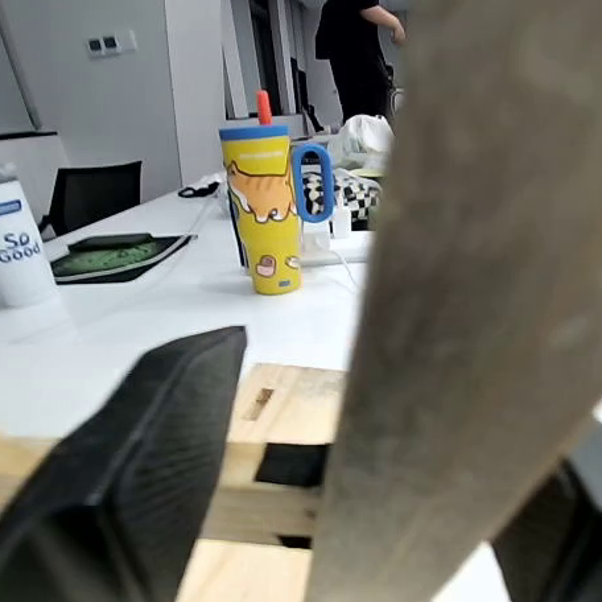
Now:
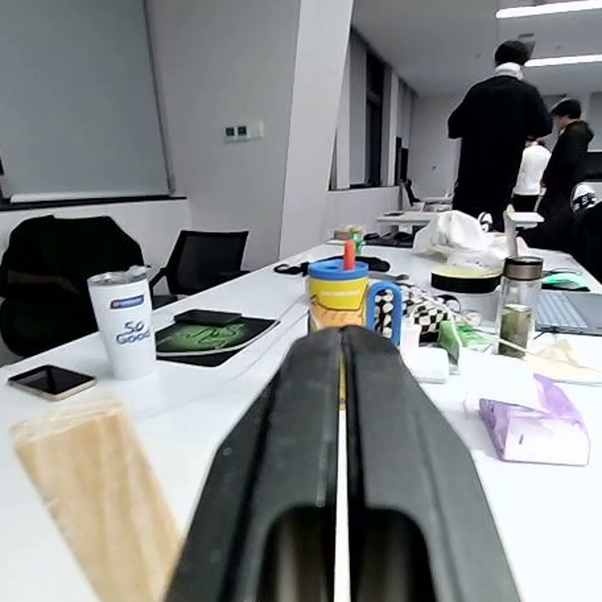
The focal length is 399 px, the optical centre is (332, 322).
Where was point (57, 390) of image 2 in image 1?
out of view
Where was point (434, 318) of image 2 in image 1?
[363, 203]
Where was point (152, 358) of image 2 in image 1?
[50, 281]
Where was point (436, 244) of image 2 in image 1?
[350, 153]
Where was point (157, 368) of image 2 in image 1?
[59, 292]
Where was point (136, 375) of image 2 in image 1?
[34, 300]
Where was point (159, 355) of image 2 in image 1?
[58, 280]
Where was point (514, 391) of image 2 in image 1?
hidden
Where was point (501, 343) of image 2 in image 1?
hidden
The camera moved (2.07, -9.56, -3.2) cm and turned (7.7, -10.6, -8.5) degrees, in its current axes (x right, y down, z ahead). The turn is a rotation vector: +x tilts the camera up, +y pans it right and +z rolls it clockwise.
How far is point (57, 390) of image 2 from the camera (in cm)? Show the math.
In image 1: out of view, so can't triangulate
Depth ≈ 63.7 cm
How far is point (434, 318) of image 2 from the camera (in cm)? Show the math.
In image 1: (363, 203)
Lens distortion: small
Without the rotation = (363, 203) rotated by (-7.7, 10.6, 8.5) degrees = (451, 268)
Shift in y = 268 − 318 = -50 px
Pixels from centre = 268 − 322 = -54 px
Depth = (focal length × move down − pixels from centre × move ahead) ÷ shift = (399 × (-9.56) − (-54) × (-3.2)) ÷ (-50) = (-3814.44 − 172.8) ÷ (-50) = -3987.24 ÷ (-50) = 79.7 cm
